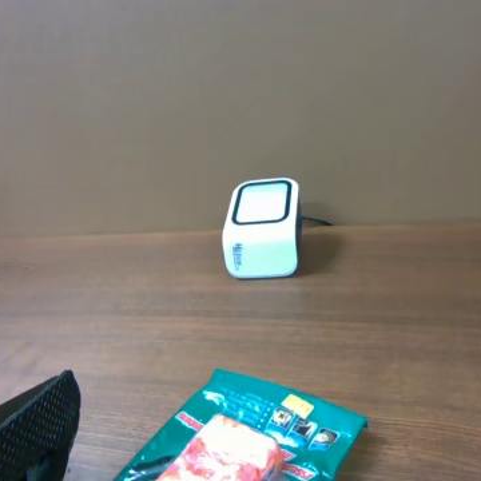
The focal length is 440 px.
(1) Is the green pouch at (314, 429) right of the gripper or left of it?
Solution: right
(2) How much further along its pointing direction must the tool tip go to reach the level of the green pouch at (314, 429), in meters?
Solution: around 0.141 meters
